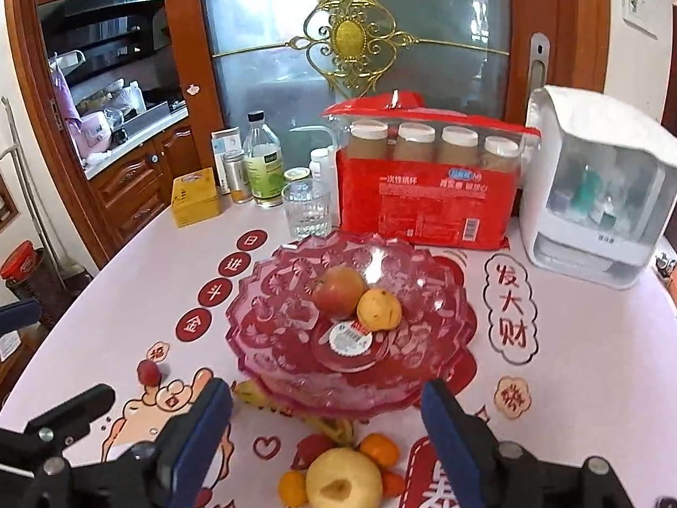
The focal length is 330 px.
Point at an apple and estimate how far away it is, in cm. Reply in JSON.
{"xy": [337, 292], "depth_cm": 39.8}
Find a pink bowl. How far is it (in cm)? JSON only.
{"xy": [277, 334], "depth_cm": 40.2}
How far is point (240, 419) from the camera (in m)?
0.35
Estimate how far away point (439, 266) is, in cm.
40.0
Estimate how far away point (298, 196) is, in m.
0.61
